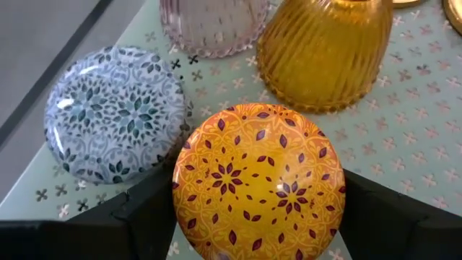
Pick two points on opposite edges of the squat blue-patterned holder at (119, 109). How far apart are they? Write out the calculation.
Actual size ≈ 6.0 cm
Opposite edges: (50, 150), (179, 81)
Apparent size = sqrt((179 - 50)^2 + (150 - 81)^2) = 146 px
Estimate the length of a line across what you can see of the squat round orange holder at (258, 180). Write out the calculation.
Actual size ≈ 6.0 cm
Opposite edges: (172, 182), (343, 182)
Apparent size = 343 - 172 = 171 px
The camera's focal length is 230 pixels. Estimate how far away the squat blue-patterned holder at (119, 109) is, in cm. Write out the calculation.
Depth = focal length * actual size / apparent size = 230 * 6.0 / 146 = 9.5 cm
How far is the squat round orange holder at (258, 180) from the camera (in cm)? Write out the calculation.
Depth = focal length * actual size / apparent size = 230 * 6.0 / 171 = 8.1 cm
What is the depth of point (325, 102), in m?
0.125
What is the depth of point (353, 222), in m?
0.083
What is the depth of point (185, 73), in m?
0.142
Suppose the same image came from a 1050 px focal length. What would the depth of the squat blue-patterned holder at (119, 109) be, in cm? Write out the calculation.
Depth = focal length * actual size / apparent size = 1050 * 6.0 / 146 = 43.2 cm
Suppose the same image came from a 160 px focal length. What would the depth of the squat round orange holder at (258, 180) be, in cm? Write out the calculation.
Depth = focal length * actual size / apparent size = 160 * 6.0 / 171 = 5.6 cm
